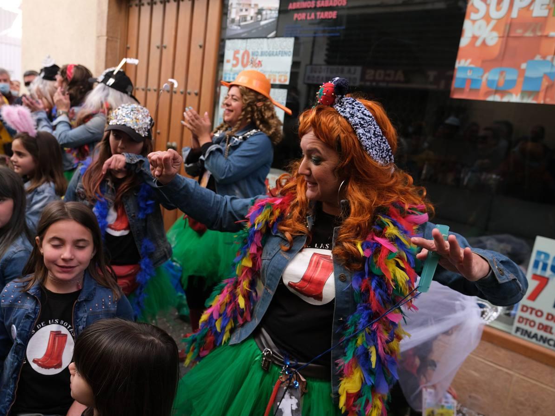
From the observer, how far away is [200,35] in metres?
5.19

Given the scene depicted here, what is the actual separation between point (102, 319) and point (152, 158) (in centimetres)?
68

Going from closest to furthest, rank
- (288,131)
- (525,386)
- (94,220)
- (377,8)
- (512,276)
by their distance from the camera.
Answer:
(512,276) < (94,220) < (525,386) < (377,8) < (288,131)

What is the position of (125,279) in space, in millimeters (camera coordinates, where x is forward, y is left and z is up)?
(2701, 896, -424)

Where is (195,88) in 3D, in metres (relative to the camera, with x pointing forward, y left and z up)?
(5.28, 0.95, 1.38)

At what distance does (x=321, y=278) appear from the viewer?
173 centimetres

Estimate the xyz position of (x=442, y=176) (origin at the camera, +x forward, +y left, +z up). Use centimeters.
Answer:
(363, -130, 25)

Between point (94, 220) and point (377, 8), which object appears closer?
point (94, 220)

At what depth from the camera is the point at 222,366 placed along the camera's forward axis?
190 cm

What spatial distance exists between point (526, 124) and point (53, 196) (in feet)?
11.0

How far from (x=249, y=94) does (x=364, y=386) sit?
2.15 meters

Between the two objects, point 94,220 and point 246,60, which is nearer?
point 94,220

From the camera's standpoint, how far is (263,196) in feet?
6.90

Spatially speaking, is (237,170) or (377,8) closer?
(237,170)

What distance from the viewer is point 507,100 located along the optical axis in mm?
3227

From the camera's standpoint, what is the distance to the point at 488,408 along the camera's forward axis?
332 centimetres

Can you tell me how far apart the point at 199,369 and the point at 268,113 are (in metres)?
1.87

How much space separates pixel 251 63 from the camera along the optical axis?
4.81 m

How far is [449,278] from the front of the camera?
5.65 ft

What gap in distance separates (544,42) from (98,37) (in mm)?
5268

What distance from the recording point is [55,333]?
1850 millimetres

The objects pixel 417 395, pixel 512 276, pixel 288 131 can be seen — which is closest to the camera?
pixel 512 276

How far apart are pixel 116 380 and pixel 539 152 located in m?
3.05
